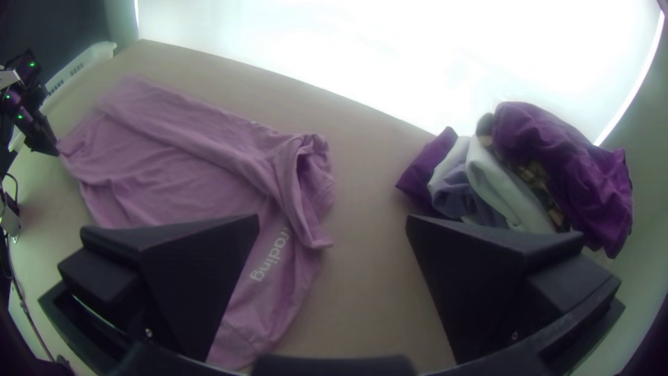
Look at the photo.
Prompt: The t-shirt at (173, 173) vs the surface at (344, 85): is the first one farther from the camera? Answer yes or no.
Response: no

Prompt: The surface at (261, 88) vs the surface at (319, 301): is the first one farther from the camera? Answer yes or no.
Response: yes

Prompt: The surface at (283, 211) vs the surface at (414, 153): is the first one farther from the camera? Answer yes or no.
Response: no

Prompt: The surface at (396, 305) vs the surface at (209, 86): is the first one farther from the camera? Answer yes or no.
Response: no

